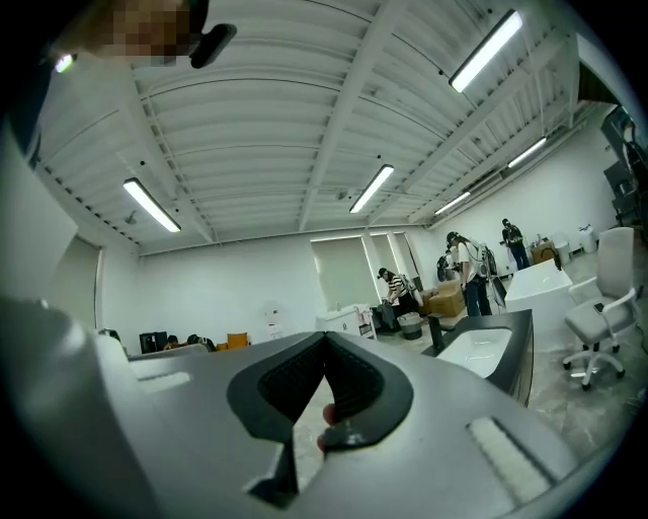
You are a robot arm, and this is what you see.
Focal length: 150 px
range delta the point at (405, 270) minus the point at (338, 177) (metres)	1.96
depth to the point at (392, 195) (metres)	3.00
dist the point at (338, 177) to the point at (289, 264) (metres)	1.97
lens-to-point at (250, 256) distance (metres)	2.97
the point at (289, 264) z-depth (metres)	3.20
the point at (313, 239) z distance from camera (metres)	3.60
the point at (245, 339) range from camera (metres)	2.32
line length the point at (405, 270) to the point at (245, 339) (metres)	4.35
